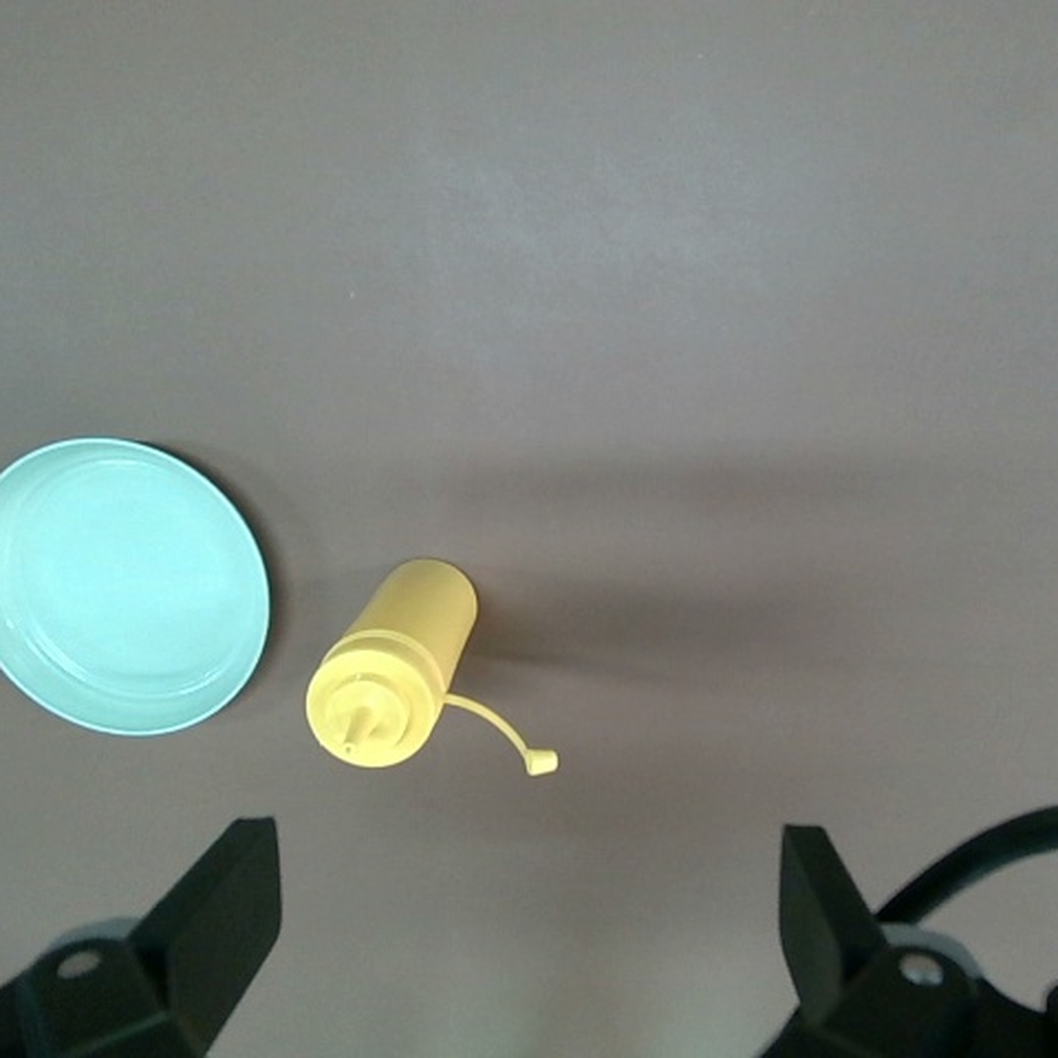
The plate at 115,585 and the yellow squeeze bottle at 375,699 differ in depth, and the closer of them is the yellow squeeze bottle.
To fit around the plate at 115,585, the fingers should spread 20.0 cm.
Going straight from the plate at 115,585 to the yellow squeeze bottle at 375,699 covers 27.6 cm.
